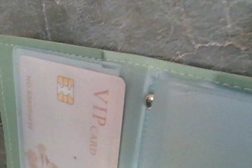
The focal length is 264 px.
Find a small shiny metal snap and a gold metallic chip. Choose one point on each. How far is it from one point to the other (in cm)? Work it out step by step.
Small shiny metal snap: pixel (150, 99), depth ≈ 10.2 cm
Gold metallic chip: pixel (64, 87), depth ≈ 12.0 cm
Gap in the image plane ≈ 3.8 cm
Depth gap = 12.0 - 10.2 = 1.8 cm
Distance = √(gap in the image plane² + depth gap²) = √(3.8² + 1.8²) = 4.2 cm
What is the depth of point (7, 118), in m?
0.149
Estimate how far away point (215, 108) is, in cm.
9.0
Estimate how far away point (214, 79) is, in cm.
8.9
